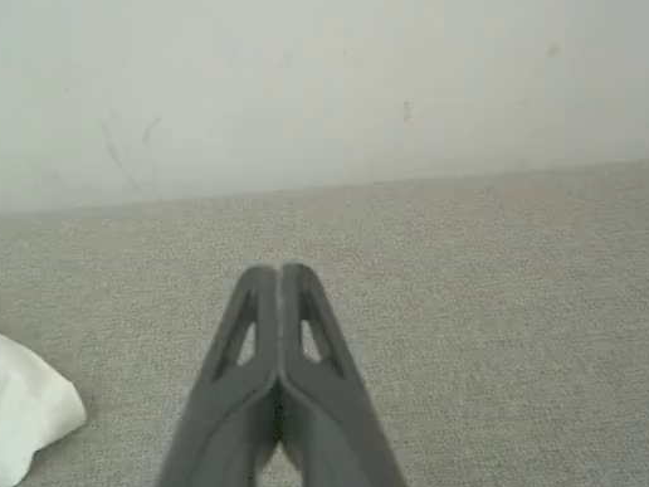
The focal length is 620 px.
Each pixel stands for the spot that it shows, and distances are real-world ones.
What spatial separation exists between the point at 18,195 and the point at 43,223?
0.573ft

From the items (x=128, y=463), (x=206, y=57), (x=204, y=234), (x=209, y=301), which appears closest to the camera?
(x=128, y=463)

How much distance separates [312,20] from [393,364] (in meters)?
0.314

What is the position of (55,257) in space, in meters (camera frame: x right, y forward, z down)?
(-0.162, 0.370, 0.009)

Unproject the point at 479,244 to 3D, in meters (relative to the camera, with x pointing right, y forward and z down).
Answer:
(0.087, 0.361, 0.001)

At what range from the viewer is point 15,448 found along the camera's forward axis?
9.54 inches

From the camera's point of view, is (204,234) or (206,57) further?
(206,57)

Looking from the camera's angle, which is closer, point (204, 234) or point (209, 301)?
point (209, 301)

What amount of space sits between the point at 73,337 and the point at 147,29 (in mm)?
279

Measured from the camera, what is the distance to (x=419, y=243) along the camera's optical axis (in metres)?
0.365

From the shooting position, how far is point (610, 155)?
0.602 meters

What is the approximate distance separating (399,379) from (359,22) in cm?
32.3

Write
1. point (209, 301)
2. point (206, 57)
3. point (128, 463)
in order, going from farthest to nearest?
point (206, 57) > point (209, 301) > point (128, 463)

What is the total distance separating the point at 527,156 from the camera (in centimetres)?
59.2

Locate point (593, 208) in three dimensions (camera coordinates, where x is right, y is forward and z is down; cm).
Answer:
(16.6, 39.4, -2.2)

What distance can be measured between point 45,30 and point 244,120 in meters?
0.175

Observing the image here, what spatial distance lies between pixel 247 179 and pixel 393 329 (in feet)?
1.012

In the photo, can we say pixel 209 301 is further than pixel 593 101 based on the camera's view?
No

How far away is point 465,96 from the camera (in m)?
0.547

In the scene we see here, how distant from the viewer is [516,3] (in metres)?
0.499

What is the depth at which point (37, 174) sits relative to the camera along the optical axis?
0.548 meters

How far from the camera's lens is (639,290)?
32.2 centimetres

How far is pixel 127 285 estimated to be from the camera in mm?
339
